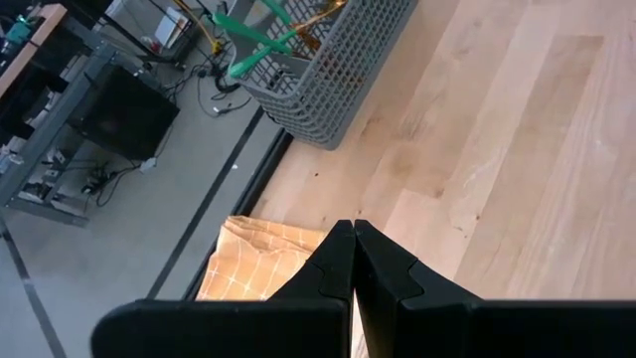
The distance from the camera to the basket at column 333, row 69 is 41.4 cm.
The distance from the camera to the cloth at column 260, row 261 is 43.3 cm.
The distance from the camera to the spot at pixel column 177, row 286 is 161.9 cm.
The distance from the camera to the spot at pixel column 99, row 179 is 242.2 cm.
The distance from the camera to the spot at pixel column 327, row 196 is 44.8 cm.
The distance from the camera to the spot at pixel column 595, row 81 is 35.0 cm.
